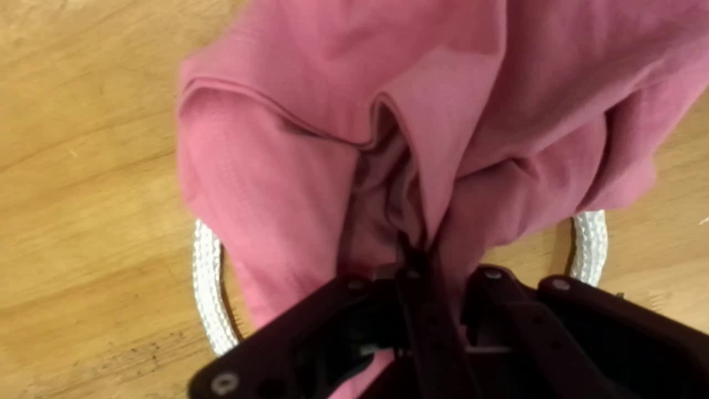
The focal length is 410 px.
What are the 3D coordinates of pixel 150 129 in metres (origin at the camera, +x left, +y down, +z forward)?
(0.095, -0.034, 0.188)

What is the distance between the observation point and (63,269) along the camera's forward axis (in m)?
0.213

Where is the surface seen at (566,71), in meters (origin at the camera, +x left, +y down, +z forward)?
(-0.080, -0.049, 0.153)

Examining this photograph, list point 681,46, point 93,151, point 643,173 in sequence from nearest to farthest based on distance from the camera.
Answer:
point 681,46, point 643,173, point 93,151

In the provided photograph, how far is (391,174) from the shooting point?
16.1cm

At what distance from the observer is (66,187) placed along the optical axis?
0.646 feet

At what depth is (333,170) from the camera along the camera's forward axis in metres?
0.157

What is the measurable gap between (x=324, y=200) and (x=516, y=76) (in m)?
0.088

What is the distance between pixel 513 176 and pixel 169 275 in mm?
177

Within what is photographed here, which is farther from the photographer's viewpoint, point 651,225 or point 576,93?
point 651,225

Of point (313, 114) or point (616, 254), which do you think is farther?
point (616, 254)

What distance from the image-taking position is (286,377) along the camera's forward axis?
8.8 centimetres

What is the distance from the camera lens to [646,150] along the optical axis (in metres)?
0.158

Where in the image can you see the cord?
(206, 276)

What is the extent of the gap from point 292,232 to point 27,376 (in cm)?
20.6

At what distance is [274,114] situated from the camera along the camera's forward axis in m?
0.154

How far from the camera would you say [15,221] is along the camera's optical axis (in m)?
0.203
